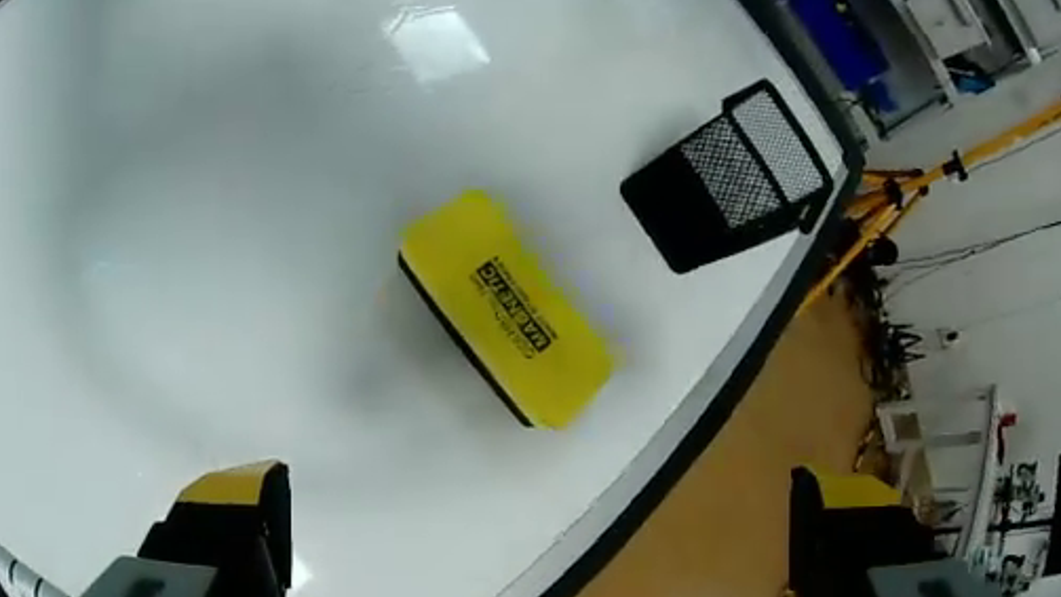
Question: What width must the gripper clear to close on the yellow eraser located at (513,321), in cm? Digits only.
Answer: 5.0

